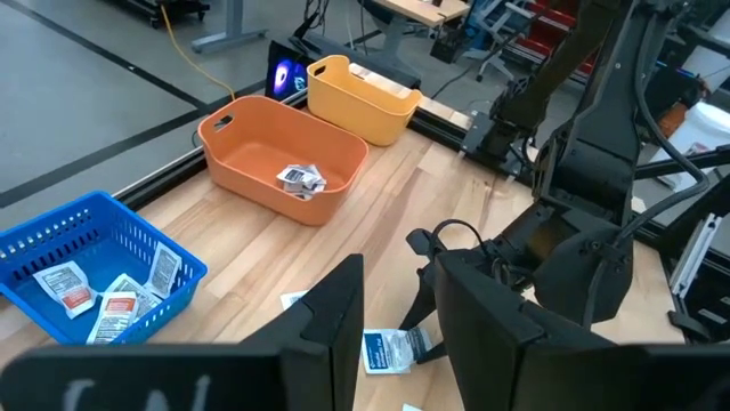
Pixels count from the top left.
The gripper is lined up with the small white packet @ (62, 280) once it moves 30 cm left and 13 cm down.
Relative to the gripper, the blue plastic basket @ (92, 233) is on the left.
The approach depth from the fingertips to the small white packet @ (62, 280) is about 21 cm.
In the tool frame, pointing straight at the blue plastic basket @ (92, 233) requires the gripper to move down.
